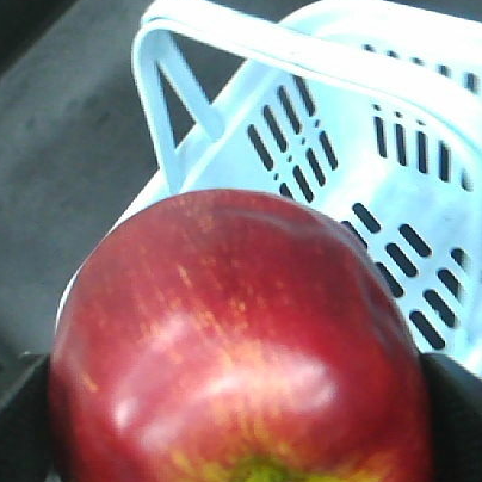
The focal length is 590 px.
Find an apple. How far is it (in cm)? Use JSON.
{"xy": [239, 399], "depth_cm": 9.3}
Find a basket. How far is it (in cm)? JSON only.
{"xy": [453, 140], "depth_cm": 21.1}
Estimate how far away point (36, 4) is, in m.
0.70
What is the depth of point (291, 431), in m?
0.09
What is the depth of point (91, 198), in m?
0.57
